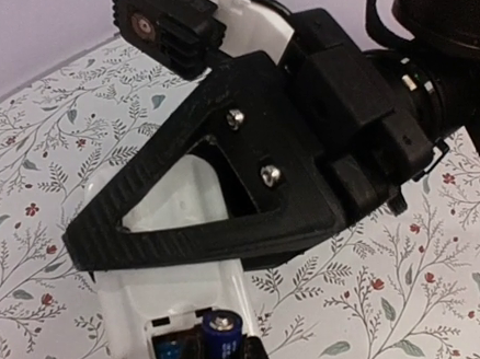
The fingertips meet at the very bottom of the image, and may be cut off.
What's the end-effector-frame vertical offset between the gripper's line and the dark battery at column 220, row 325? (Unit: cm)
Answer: 1.2 centimetres up relative to the gripper axis.
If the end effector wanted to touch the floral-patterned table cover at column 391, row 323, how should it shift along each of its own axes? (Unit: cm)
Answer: Move 14.6 centimetres right, 15.8 centimetres down and 13.5 centimetres forward.
